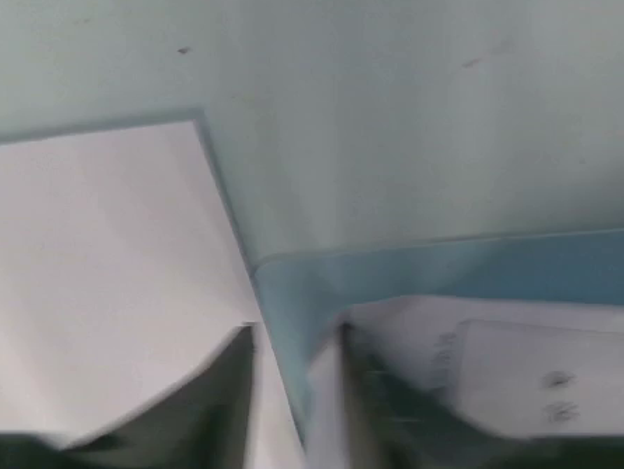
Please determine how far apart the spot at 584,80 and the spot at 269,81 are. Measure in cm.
6.2 centimetres

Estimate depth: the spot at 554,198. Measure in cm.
10.9 centimetres

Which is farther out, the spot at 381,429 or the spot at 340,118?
the spot at 340,118

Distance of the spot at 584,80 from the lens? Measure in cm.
9.8 centimetres

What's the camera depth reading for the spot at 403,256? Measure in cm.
12.7 centimetres

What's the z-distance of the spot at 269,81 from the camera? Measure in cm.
11.9 centimetres

